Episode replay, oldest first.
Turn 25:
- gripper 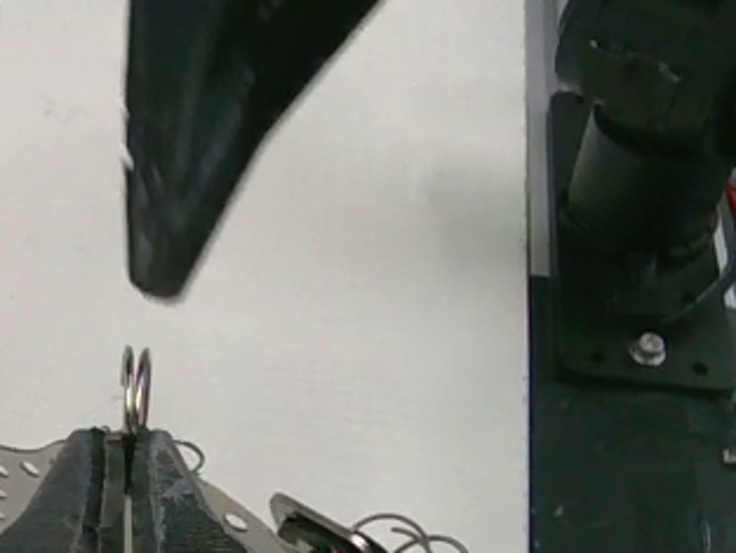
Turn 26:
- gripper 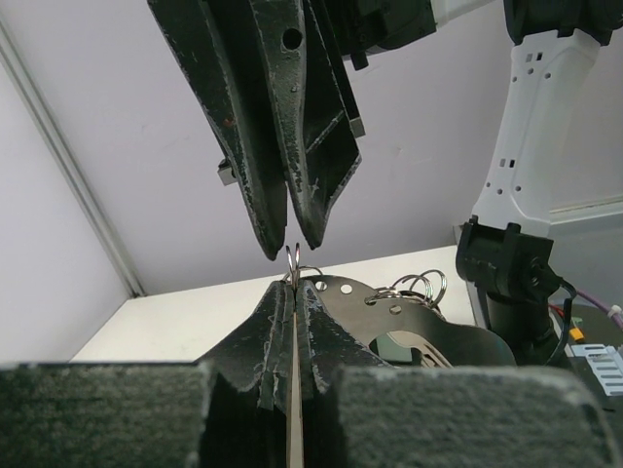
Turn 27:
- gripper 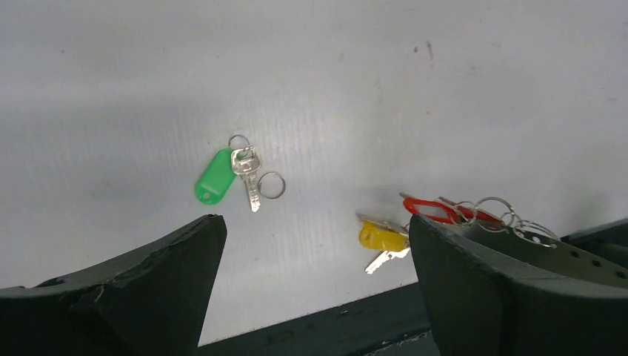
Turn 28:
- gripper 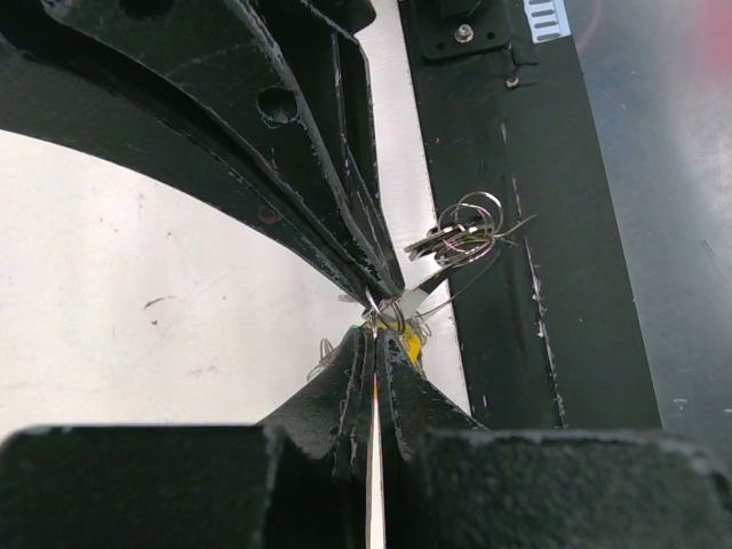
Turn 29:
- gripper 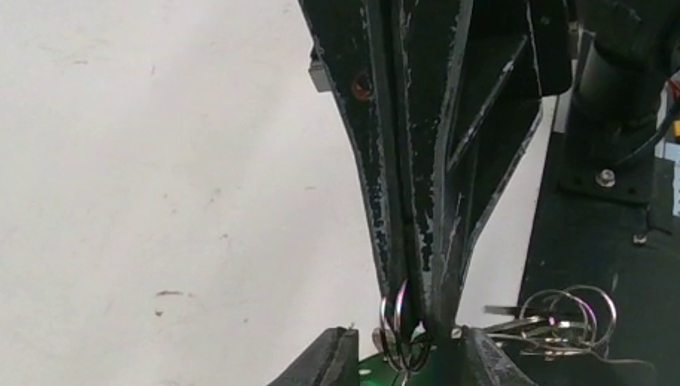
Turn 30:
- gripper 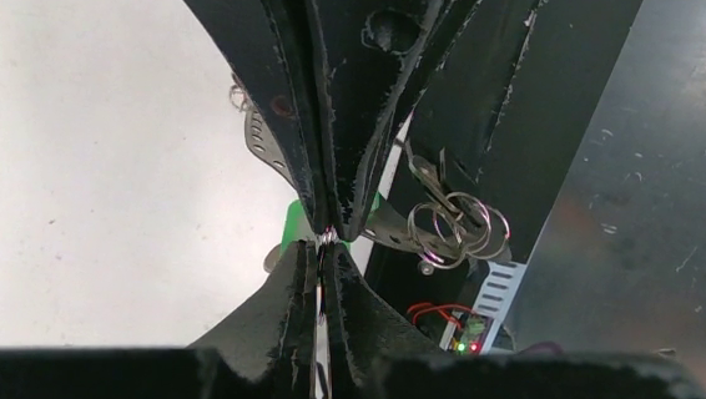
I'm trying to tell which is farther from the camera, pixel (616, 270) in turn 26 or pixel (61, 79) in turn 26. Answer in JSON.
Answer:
{"result": "pixel (61, 79) in turn 26"}
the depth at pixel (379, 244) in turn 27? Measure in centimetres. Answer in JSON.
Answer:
{"result_cm": 30.6}
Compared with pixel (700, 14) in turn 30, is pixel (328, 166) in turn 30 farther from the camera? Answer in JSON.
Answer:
{"result": false}
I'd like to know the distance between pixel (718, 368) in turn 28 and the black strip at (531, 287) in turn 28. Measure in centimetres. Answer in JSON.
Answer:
{"result_cm": 13.8}
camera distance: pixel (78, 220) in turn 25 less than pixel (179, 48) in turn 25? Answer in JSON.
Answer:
{"result": false}
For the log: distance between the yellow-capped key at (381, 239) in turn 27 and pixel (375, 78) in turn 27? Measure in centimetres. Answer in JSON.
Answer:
{"result_cm": 15.0}
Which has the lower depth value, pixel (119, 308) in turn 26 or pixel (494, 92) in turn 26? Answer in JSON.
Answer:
{"result": "pixel (494, 92) in turn 26"}
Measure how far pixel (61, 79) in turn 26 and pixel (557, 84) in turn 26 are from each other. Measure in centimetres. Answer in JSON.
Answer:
{"result_cm": 82.8}
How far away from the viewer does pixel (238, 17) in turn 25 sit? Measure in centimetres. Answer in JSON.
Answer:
{"result_cm": 12.0}
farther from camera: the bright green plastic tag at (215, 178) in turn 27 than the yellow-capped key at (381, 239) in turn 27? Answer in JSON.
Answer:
{"result": false}
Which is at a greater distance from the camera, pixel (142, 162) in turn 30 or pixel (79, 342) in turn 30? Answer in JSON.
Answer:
{"result": "pixel (79, 342) in turn 30"}
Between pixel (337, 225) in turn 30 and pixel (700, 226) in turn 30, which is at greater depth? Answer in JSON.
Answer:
{"result": "pixel (700, 226) in turn 30"}
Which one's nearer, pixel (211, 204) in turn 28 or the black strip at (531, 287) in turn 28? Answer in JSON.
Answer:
{"result": "pixel (211, 204) in turn 28"}
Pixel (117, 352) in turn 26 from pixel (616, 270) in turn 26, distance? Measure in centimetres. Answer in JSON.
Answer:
{"result_cm": 77.0}
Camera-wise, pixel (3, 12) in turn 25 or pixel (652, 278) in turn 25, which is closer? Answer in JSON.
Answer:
{"result": "pixel (652, 278) in turn 25"}
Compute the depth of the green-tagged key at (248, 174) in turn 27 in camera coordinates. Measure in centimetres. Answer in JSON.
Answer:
{"result_cm": 26.7}
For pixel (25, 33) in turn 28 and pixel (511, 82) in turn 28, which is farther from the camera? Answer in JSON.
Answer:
{"result": "pixel (511, 82) in turn 28"}
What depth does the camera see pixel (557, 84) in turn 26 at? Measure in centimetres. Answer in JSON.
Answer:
{"result_cm": 39.6}
